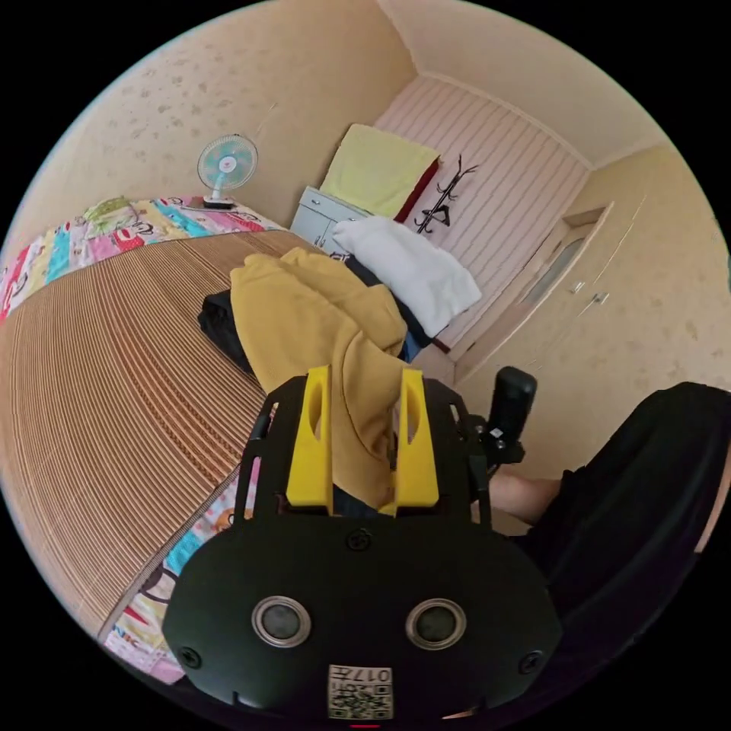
Q1. Find the real distance, not the image one, between the surface at column 435, row 541 and the surface at column 344, row 533. Measure in m.
A1. 0.024 meters.

Q2. Find the depth of the surface at column 412, row 539.
1. 0.084 meters
2. 0.292 meters
3. 0.045 meters
4. 0.157 meters
A2. 3.

Q3. Checking: how far is the surface at column 450, row 531 from my camera right now?
1. 0.090 meters
2. 0.335 meters
3. 0.047 meters
4. 0.173 meters
A3. 3.

Q4. Work out how far the surface at column 344, row 533 is from the camera's viewpoint.
1. 0.088 meters
2. 0.047 meters
A4. 2.

Q5. Where along the depth axis is the surface at column 435, row 541, counting from the camera?
1. 0.044 meters
2. 0.021 meters
3. 0.095 meters
A5. 1.

Q6. Let me check the distance from the surface at column 450, row 531 to the surface at column 412, row 539. Measure in m.
A6. 0.011 meters.

